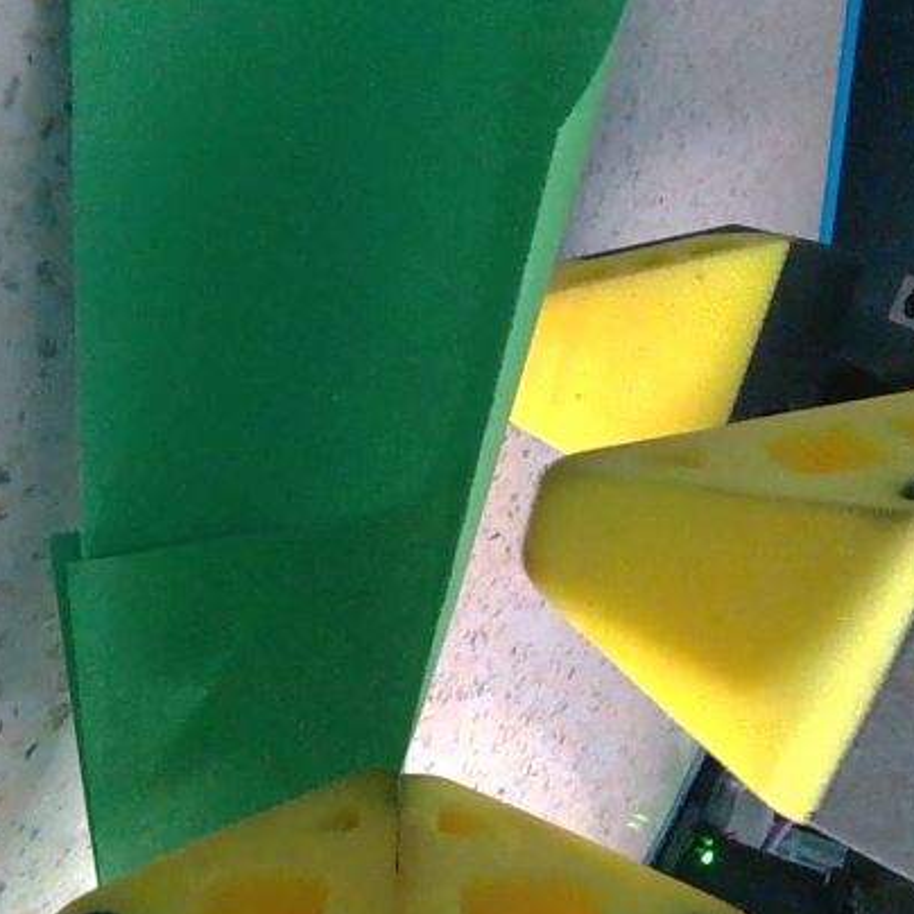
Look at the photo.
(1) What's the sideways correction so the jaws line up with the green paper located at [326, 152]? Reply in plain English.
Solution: Just about 0.3 in to the left.
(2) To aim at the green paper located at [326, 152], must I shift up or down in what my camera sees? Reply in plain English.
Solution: Up, in its own frame.
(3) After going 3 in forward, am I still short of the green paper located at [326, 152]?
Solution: no
